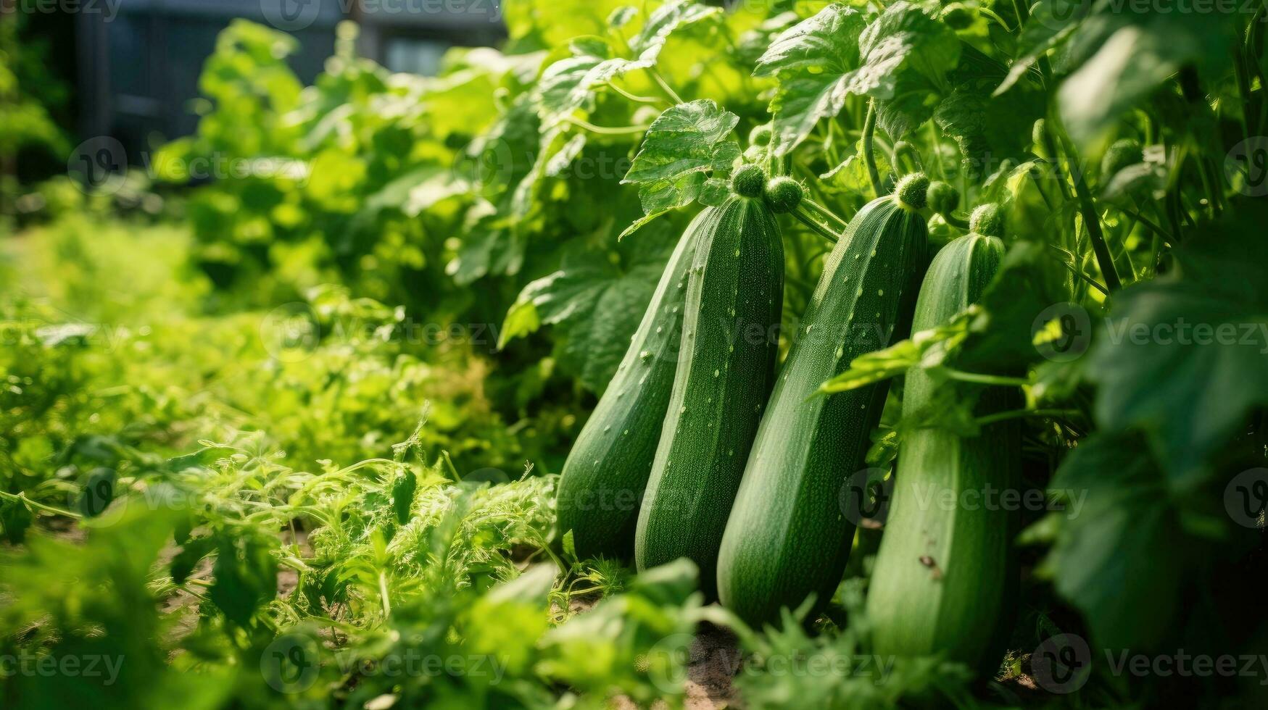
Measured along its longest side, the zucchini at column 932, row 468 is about 22.5 cm.
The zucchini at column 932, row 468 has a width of 6.0 cm.
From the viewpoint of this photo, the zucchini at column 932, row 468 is 56.2 cm away.
